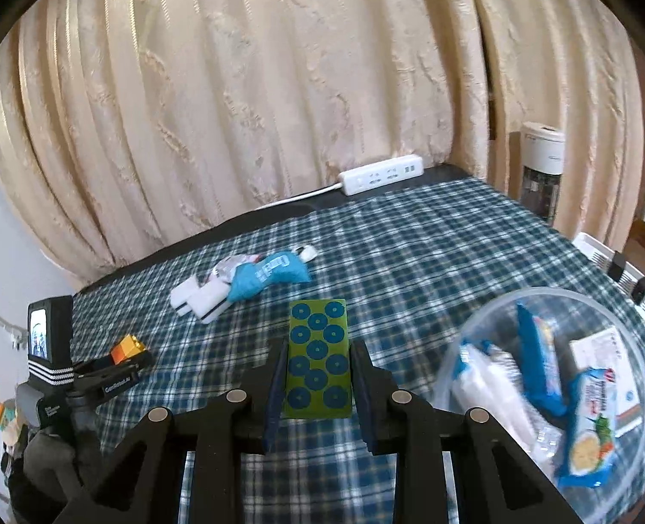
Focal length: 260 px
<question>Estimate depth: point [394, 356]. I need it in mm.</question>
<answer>224 millimetres</answer>
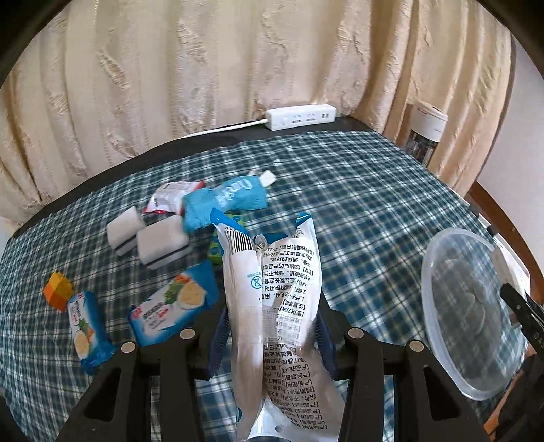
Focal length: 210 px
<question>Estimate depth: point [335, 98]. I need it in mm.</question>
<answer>434 millimetres</answer>
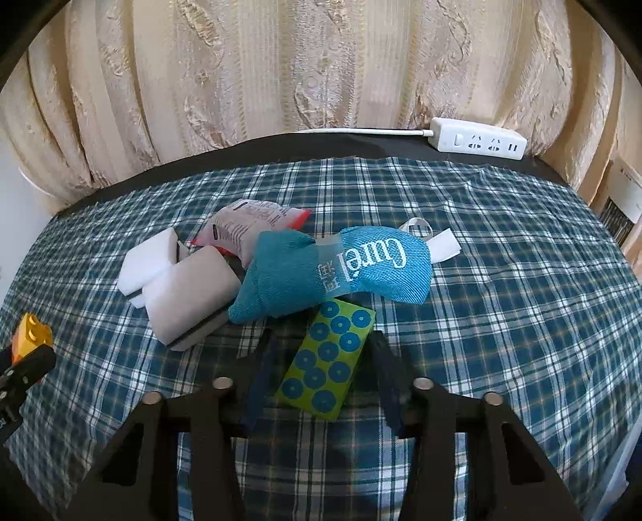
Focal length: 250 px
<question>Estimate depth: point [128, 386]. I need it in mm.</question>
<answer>112 millimetres</answer>
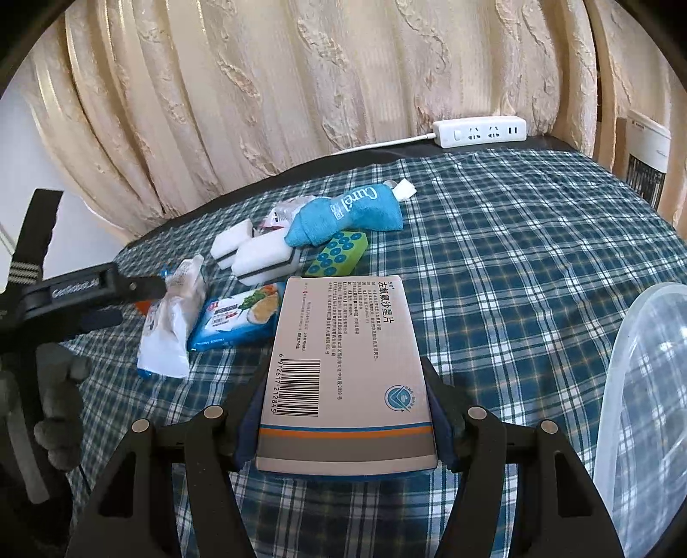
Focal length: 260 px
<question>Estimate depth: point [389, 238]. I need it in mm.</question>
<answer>236 millimetres</answer>
